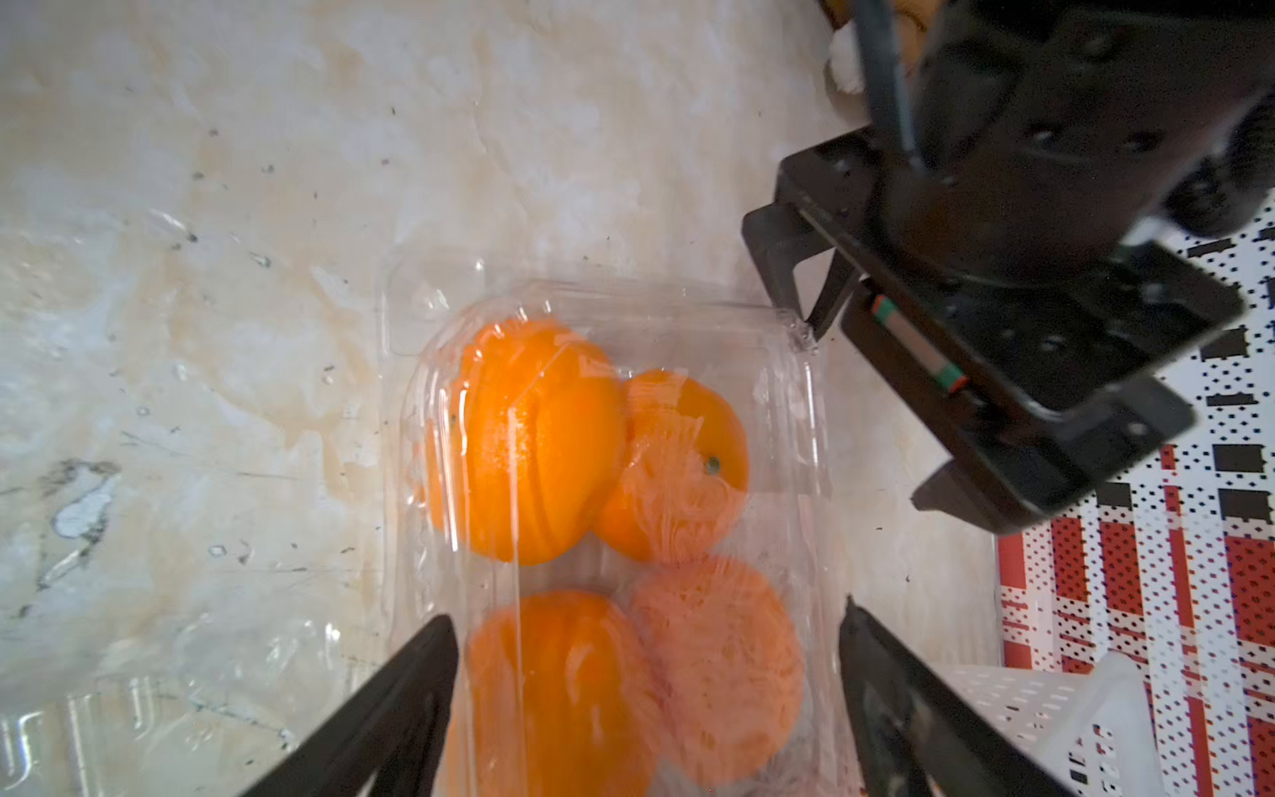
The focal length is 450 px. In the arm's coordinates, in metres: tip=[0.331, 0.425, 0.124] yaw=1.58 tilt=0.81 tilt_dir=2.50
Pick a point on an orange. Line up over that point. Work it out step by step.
Orange: pixel (675, 505)
Where the gripper would land: (502, 556)
Error right in the image: about 0.049 m
Error up in the image: about 0.022 m
Image right, in the arm's axes = (cos(yaw), sin(yaw)) = (cos(1.58), sin(1.58)) = (-0.009, 1.000)
Image up, in the arm's axes = (-sin(yaw), cos(yaw)) = (-1.000, -0.009)
Move = error right * image right + error up * image up = 0.049 * (-0.009, 1.000) + 0.022 * (-1.000, -0.009) = (-0.022, 0.049) m
Target = tip + move = (0.331, 0.425) + (-0.022, 0.049) = (0.309, 0.474) m
Distance to move = sqrt((-0.022)^2 + 0.049^2) = 0.054 m
Lined up already (within 0.02 m)? 0.054 >= 0.02, so no
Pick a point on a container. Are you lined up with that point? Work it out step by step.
Container: pixel (648, 676)
Where the gripper would land: (502, 556)
Error right in the image: about 0.037 m
Error up in the image: about -0.031 m
Image right, in the arm's axes = (cos(yaw), sin(yaw)) = (cos(1.58), sin(1.58)) = (-0.009, 1.000)
Image up, in the arm's axes = (-sin(yaw), cos(yaw)) = (-1.000, -0.009)
Move = error right * image right + error up * image up = 0.037 * (-0.009, 1.000) + (-0.031) * (-1.000, -0.009) = (0.031, 0.037) m
Target = tip + move = (0.331, 0.425) + (0.031, 0.037) = (0.362, 0.462) m
Distance to move = sqrt(0.031^2 + 0.037^2) = 0.048 m
Lined up (within 0.02 m)? 0.048 >= 0.02, so no
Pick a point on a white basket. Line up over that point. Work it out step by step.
White basket: pixel (1078, 720)
Where the gripper would land: (502, 556)
Error right in the image: about 0.258 m
Error up in the image: about -0.080 m
Image right, in the arm's axes = (cos(yaw), sin(yaw)) = (cos(1.58), sin(1.58)) = (-0.009, 1.000)
Image up, in the arm's axes = (-sin(yaw), cos(yaw)) = (-1.000, -0.009)
Move = error right * image right + error up * image up = 0.258 * (-0.009, 1.000) + (-0.080) * (-1.000, -0.009) = (0.078, 0.259) m
Target = tip + move = (0.331, 0.425) + (0.078, 0.259) = (0.409, 0.684) m
Distance to move = sqrt(0.078^2 + 0.259^2) = 0.270 m
Lined up already (within 0.02 m)? 0.270 >= 0.02, so no
